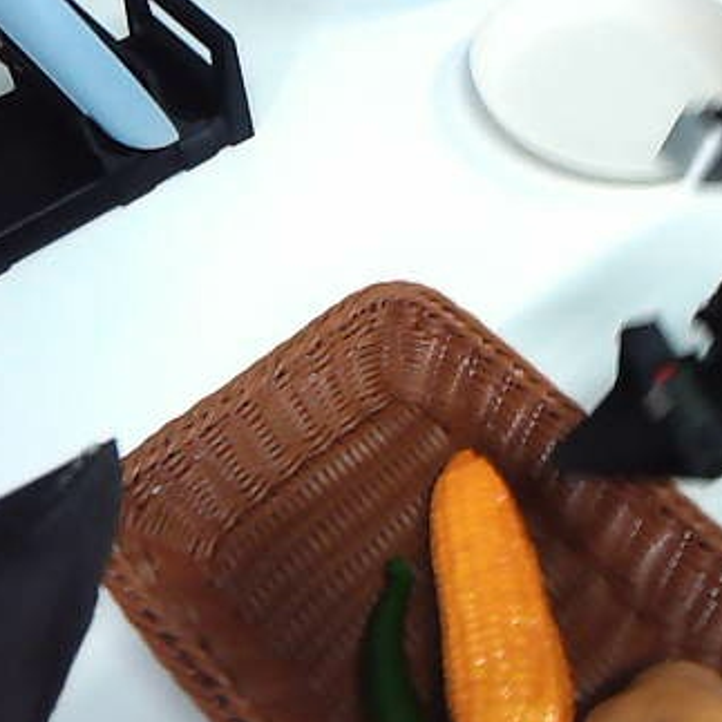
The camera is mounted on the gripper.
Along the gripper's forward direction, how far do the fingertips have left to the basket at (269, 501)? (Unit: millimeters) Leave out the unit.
309
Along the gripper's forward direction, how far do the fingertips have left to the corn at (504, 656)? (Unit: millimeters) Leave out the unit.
209
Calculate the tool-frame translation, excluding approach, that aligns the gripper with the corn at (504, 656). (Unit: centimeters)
1.4 right, then 21.4 down
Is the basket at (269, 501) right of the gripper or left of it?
left
